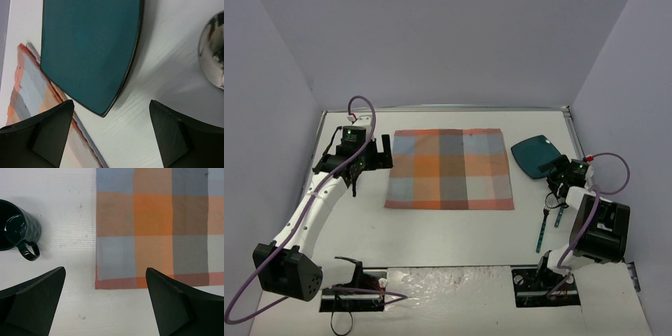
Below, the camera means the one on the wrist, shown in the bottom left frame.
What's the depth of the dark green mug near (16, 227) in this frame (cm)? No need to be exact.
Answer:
31cm
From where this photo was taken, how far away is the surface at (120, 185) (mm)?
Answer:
333mm
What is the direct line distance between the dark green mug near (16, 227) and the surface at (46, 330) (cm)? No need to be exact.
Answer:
28cm
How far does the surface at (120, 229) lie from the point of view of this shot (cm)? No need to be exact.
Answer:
34cm
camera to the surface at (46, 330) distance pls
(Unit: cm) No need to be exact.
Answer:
11cm
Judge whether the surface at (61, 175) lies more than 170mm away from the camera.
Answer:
yes
